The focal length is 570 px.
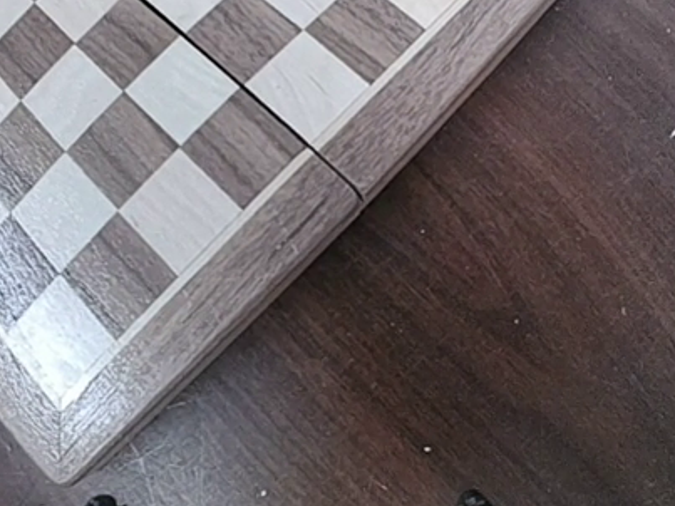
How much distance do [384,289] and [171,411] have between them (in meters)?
0.088

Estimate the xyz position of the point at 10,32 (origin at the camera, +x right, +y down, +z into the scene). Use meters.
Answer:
(-0.126, -0.086, 0.184)

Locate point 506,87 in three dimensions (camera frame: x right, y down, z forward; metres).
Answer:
(0.067, -0.063, 0.209)

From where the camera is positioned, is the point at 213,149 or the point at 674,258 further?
the point at 674,258

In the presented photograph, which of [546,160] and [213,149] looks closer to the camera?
[213,149]

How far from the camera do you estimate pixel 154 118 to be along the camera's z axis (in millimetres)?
180

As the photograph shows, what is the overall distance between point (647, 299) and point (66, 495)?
0.776ft

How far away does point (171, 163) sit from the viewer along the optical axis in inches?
7.01

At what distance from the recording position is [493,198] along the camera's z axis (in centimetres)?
20.4

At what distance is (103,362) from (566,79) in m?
0.202

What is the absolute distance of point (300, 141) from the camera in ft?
0.588

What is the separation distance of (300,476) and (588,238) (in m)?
0.137

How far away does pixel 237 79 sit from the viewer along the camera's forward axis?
0.181 m

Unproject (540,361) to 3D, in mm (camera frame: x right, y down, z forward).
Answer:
(74, 40, 197)

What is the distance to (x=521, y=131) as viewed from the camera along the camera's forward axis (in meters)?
0.207

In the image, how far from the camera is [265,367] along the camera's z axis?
0.644 ft

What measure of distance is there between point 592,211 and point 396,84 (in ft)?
0.297

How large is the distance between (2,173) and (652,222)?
0.247 m

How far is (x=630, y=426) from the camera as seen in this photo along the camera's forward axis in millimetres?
195

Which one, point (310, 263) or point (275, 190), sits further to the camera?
point (310, 263)

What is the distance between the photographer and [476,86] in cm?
19.6
